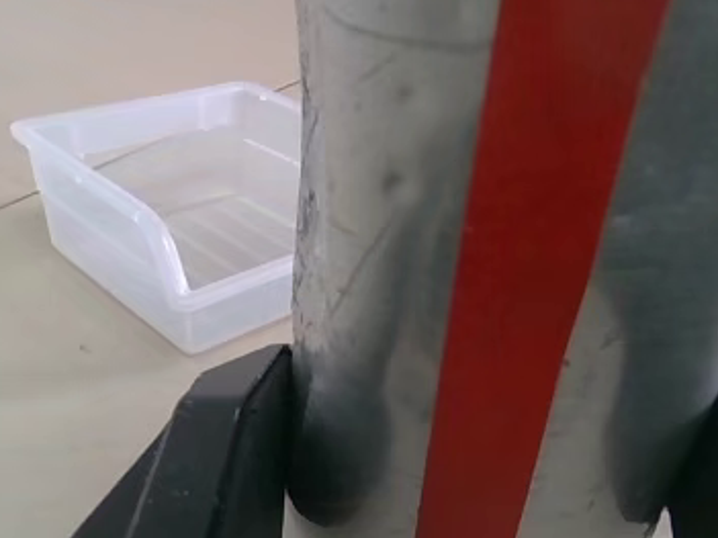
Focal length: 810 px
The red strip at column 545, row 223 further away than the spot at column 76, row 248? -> No.
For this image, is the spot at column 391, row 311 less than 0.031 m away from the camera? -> No.
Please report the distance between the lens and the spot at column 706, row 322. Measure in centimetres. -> Depth: 6.7 cm.
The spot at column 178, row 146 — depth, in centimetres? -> It's about 33.4 cm away.
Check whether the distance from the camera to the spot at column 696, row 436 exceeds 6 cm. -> Yes.
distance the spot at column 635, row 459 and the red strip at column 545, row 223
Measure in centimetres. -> Looks like 2.8 cm.
